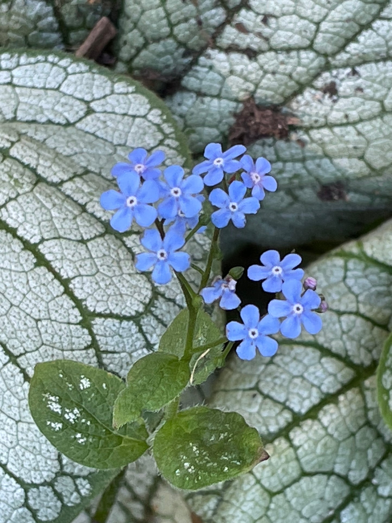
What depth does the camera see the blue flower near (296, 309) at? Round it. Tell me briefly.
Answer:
Depth: 0.11m.
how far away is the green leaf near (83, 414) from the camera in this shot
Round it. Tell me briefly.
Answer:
Around 0.13m.
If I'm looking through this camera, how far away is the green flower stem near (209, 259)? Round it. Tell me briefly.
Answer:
Maybe 0.11m.
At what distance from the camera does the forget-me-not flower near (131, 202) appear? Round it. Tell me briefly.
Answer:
Around 0.11m.
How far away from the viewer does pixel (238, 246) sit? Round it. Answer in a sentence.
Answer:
Pixel (238, 246) sits about 0.18m away.
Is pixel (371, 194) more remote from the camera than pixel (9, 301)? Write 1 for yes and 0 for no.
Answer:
1
